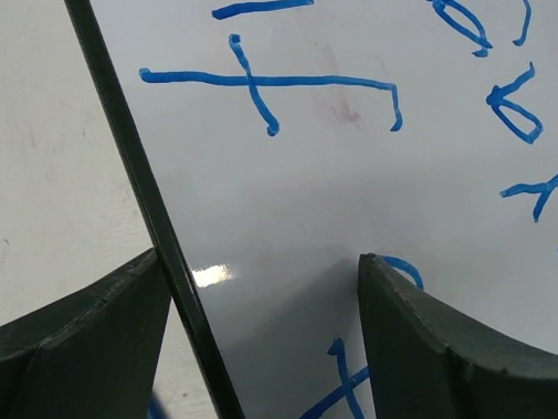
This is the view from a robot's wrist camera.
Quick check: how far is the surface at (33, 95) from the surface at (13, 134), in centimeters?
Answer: 3.0
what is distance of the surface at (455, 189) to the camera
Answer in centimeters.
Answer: 17.6
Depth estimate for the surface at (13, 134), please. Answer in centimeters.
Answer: 32.5
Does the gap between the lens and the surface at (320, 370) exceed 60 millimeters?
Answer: yes
